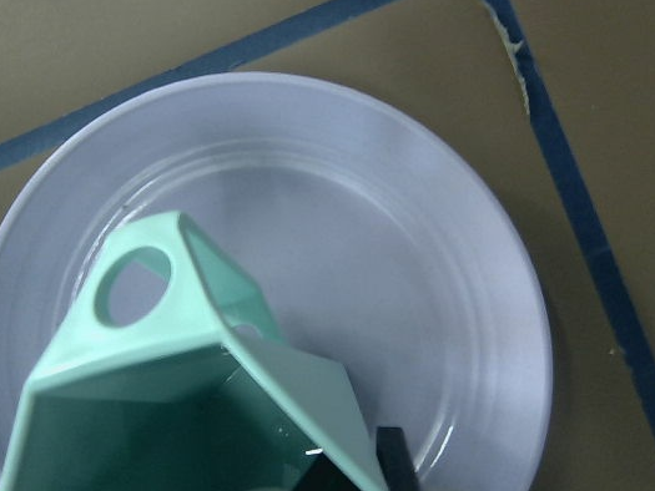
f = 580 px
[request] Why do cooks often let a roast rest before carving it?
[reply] Resting helps the meat hold on to its juices, so less runs out when it is cut.
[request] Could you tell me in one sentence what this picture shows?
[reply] A mint-green, hollow plastic piece with a round hole in it is seen close up over a pale round plate, which rests on a brown surface marked with blue lines.
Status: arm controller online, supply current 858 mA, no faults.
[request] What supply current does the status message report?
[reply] The reported supply current is 858 mA.
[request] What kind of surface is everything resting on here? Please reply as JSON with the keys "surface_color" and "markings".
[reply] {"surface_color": "brown", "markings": "dark blue strips"}
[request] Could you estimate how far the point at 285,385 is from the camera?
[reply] 13.2cm.
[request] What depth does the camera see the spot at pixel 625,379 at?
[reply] 20.9cm.
